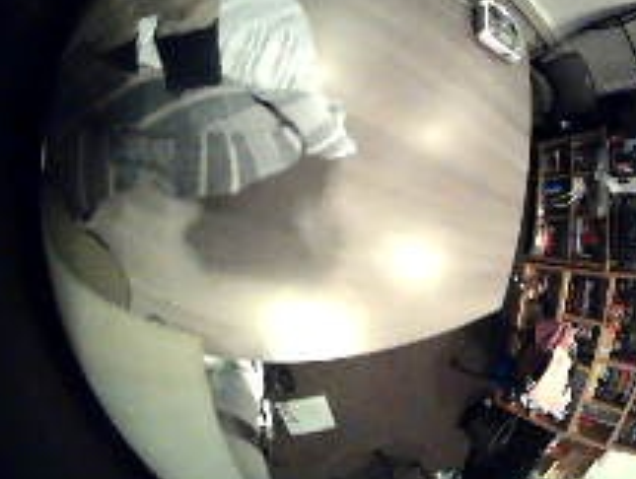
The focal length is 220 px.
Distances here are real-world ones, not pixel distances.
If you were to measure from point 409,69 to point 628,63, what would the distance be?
6.431 feet

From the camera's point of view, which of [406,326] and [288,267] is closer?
[288,267]

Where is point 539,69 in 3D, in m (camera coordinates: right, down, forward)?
(1.309, -1.123, 0.643)

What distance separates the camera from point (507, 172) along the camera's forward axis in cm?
36.6

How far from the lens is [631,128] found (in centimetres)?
32.2

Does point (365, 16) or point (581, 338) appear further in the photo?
point (581, 338)

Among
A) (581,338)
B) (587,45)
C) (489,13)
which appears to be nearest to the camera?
(489,13)

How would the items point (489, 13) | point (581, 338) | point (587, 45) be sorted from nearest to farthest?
point (489, 13) < point (587, 45) < point (581, 338)

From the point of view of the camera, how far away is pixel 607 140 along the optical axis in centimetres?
54.8

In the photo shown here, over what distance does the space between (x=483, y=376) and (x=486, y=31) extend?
1854 millimetres

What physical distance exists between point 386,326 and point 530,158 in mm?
2291

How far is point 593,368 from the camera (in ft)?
2.204

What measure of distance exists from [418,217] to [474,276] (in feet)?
0.630

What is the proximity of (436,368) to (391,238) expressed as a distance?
4.927 ft

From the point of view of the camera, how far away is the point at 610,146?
54.5 centimetres

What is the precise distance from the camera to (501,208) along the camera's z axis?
372mm

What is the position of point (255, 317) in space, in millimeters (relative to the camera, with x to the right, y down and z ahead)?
(-92, 106, 330)

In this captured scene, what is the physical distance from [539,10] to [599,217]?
6.355ft

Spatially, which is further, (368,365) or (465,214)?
(368,365)

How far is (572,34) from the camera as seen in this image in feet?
1.360

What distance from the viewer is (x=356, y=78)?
302mm

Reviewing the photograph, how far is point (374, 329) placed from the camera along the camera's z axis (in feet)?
1.170

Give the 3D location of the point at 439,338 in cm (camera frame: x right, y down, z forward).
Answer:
(72.2, 70.9, 132.4)
